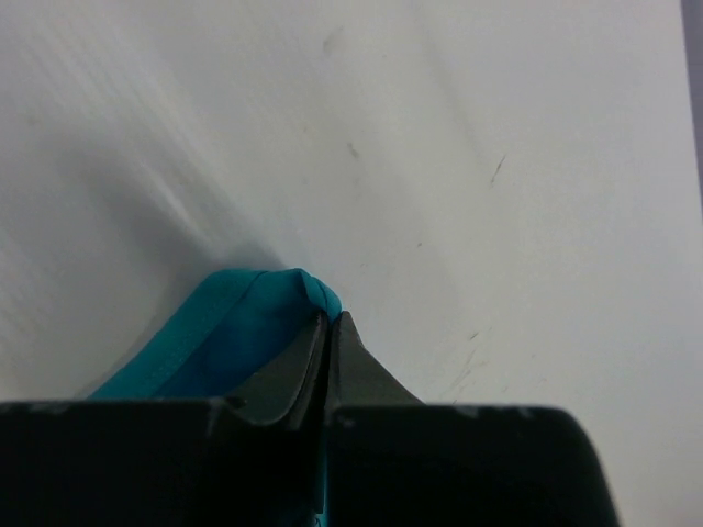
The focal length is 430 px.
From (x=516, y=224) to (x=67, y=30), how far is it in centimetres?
21.1

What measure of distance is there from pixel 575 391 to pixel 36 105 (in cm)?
33.7

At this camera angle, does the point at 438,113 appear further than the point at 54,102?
Yes

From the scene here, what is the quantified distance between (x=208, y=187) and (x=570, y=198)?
21.0cm

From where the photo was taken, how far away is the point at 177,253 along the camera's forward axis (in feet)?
0.49

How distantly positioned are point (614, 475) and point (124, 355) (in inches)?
15.95

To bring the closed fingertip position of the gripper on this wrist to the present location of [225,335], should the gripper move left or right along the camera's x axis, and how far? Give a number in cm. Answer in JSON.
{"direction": "left", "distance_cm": 3.9}

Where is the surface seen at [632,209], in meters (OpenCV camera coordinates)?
(0.194, -0.041, 0.293)

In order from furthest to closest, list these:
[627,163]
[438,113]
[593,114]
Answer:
[627,163] → [593,114] → [438,113]

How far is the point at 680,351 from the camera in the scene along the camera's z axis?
0.38m

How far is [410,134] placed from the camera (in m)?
0.19

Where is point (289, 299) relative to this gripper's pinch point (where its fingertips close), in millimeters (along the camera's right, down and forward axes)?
(-17, -6, 9)

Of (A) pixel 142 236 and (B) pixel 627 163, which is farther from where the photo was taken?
(B) pixel 627 163

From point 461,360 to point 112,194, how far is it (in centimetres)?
18.5

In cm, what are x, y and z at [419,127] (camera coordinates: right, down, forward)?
(3.1, -6.2, 19.0)

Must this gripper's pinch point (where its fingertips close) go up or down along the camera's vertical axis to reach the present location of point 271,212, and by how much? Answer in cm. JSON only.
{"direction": "up", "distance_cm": 3.8}

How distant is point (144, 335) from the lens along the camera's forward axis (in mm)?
150

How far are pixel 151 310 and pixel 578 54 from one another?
249 millimetres

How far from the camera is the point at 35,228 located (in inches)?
5.03

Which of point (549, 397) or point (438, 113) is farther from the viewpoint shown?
point (549, 397)

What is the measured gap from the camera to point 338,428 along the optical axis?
0.104 feet

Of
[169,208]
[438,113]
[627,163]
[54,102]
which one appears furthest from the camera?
[627,163]

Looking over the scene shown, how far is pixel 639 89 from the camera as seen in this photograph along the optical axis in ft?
0.88

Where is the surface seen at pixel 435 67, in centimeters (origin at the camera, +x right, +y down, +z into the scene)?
(3.8, -8.8, 18.8)

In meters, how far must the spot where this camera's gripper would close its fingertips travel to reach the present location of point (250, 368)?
0.04

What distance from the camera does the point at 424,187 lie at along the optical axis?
19.8 cm

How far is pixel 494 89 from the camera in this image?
20.8 cm
